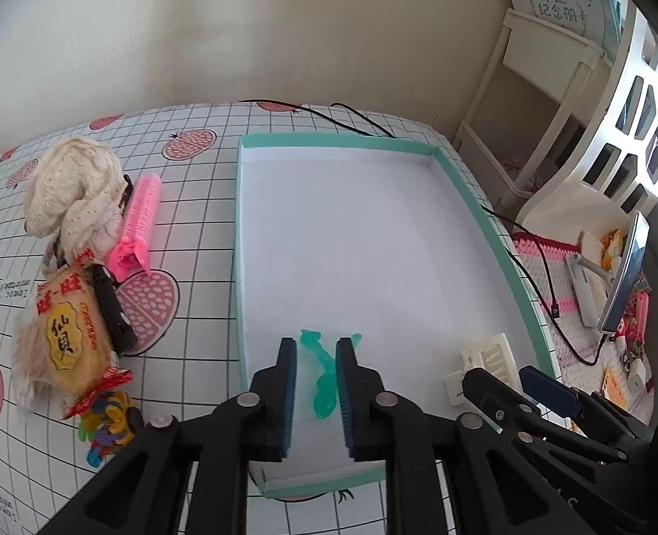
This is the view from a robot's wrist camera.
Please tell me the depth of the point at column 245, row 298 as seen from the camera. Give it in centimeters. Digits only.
18.7
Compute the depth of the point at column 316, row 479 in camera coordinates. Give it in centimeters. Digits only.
12.7
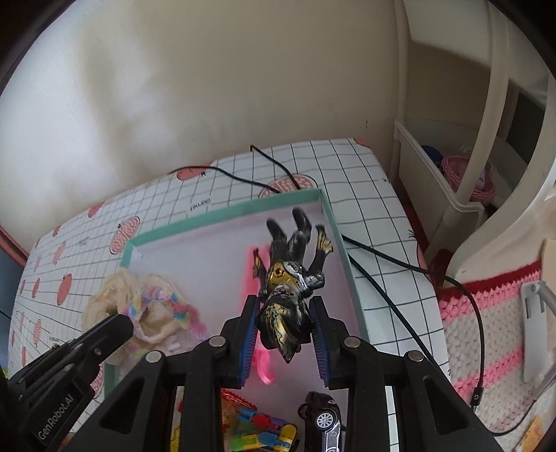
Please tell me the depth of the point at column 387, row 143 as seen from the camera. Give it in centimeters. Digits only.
34.1
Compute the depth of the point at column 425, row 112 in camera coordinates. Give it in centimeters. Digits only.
25.5
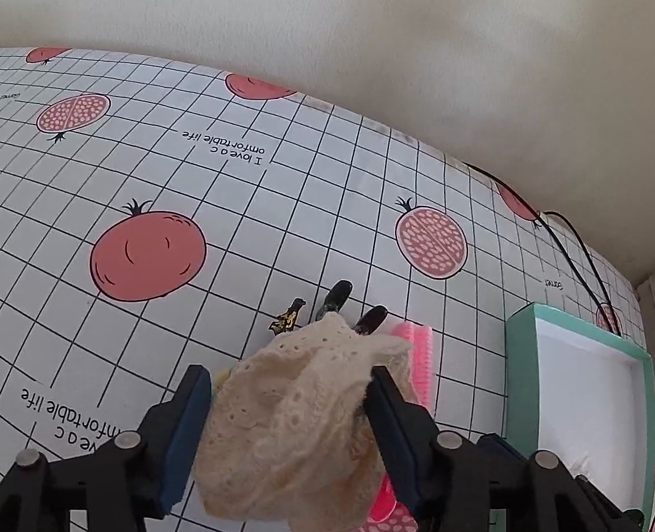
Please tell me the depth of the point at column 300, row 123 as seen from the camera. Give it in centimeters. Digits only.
28.6
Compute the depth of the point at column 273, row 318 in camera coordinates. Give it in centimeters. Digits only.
18.9
